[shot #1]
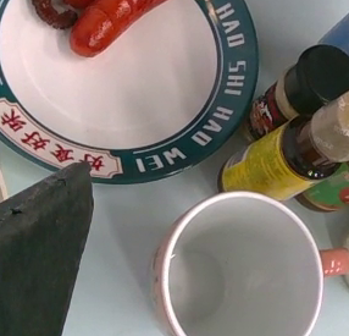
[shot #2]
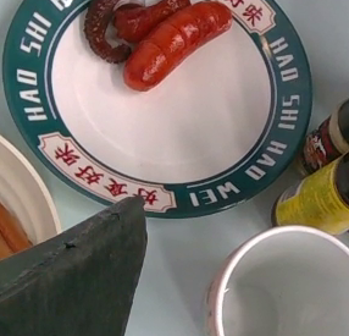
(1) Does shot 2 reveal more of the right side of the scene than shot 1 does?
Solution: No.
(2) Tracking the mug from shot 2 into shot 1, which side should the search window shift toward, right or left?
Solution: Left.
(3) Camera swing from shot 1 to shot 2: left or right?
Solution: Left.
